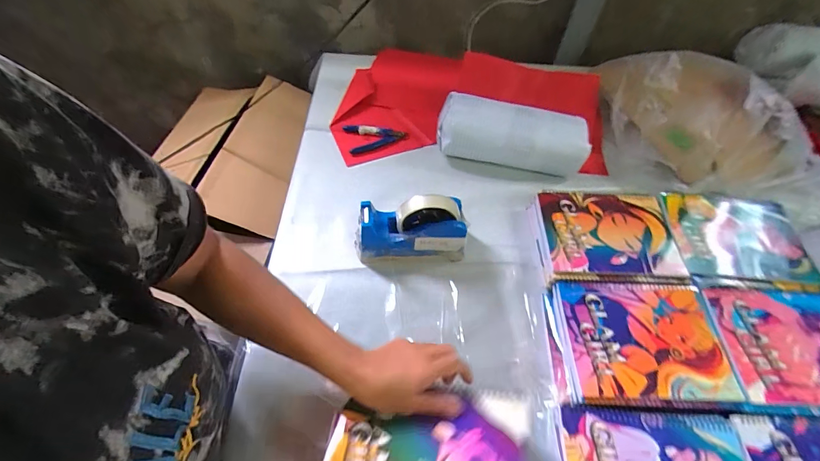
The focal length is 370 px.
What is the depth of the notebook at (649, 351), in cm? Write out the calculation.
Endpoints: (553, 285), (744, 399)
True span ≈ 28.6 cm
Span in pixels = √((744 − 553)² + (399 − 285)²) = 222 px
Distance = focal length × true span / span in pixels = 370 × 28.6 / 222 = 47.7 cm
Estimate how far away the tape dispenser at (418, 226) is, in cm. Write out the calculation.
Endpoints: (359, 226), (467, 227)
True span ≈ 15.6 cm
Span in pixels = √((467 − 359)² + (227 − 226)²) = 108 px
Distance = focal length × true span / span in pixels = 370 × 15.6 / 108 = 53.4 cm
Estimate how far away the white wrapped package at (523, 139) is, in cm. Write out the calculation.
Endpoints: (438, 121), (591, 152)
True span ≈ 28.3 cm
Span in pixels = √((591 − 438)² + (152 − 121)²) = 156 px
Distance = focal length × true span / span in pixels = 370 × 28.3 / 156 = 67.1 cm
